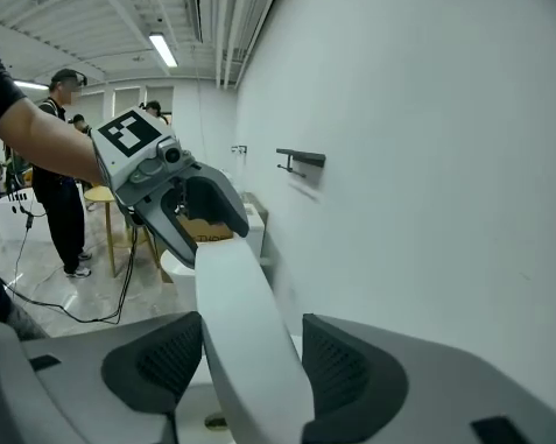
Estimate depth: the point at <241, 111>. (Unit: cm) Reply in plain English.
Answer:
Around 287.4 centimeters.
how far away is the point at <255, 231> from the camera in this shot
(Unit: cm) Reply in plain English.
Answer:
The point at <255, 231> sits about 88.3 centimeters away.
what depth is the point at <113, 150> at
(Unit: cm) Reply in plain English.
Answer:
Maybe 12.8 centimeters.
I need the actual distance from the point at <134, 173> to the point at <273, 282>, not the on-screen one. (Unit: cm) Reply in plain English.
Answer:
Around 109.8 centimeters.
